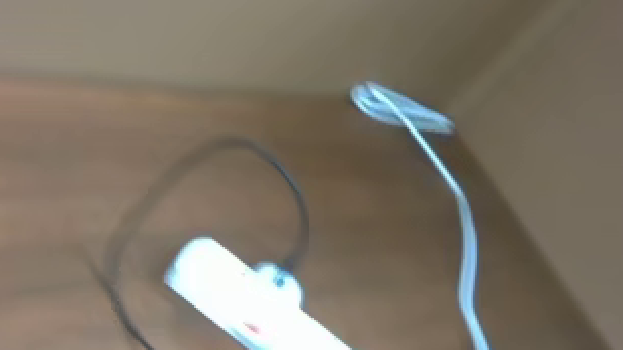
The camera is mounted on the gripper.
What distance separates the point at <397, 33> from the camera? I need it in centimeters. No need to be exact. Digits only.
89

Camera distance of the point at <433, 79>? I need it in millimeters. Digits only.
1039

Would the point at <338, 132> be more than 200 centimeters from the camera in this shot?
Nope.

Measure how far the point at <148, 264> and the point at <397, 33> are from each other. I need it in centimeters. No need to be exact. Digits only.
49

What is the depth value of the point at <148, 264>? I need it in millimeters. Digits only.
575

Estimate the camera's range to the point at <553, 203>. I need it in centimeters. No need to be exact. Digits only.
98

